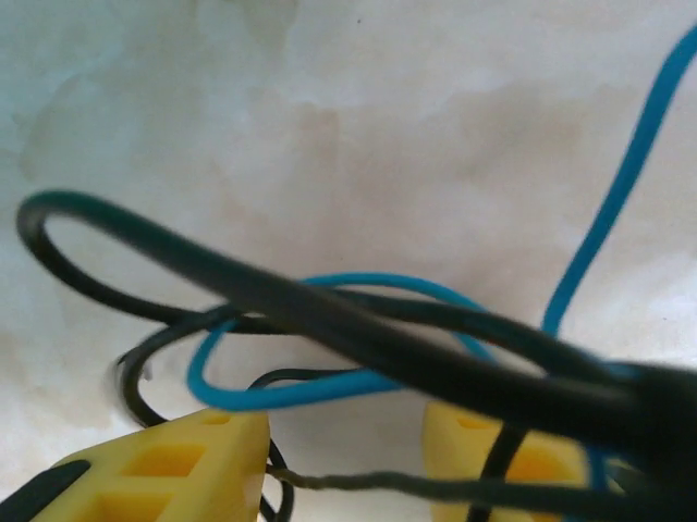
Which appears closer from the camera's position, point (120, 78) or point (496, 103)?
point (496, 103)

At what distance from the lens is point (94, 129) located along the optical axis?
11.1 cm

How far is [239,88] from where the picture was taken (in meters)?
0.099

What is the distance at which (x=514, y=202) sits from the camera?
0.085 m

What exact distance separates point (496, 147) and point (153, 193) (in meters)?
0.082

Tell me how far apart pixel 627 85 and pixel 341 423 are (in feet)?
0.300

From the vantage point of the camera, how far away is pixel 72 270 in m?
0.118

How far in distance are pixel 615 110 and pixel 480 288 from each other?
41 mm

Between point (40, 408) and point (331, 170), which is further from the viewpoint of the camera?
point (40, 408)

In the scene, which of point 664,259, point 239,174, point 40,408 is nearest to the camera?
point 664,259

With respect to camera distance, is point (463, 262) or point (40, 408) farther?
point (40, 408)

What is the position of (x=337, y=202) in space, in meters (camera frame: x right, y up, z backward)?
(-0.001, 0.014, -0.096)

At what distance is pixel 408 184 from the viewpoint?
9.1cm

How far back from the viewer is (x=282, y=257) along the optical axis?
10.1 centimetres

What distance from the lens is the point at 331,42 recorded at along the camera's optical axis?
9.1cm

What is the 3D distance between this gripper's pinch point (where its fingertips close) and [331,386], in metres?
0.008

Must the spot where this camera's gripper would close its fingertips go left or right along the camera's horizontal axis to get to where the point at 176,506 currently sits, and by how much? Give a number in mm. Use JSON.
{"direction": "left", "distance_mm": 22}

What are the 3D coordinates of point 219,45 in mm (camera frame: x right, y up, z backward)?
(-28, 51, -98)

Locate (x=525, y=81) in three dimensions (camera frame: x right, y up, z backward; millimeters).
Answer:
(36, 35, -82)

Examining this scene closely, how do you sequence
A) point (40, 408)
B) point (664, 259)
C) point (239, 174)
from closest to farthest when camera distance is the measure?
point (664, 259)
point (239, 174)
point (40, 408)

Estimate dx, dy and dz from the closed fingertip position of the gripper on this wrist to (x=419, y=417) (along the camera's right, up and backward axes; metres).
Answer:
(0.017, 0.000, -0.003)

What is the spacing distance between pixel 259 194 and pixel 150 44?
0.152 feet

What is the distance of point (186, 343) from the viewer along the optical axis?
4.40 inches

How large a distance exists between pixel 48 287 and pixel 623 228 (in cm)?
14.5

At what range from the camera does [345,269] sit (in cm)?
9.7

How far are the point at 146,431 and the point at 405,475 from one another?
0.058m

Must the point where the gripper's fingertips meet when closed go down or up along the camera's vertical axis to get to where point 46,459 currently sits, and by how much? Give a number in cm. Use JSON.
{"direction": "down", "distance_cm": 2.7}
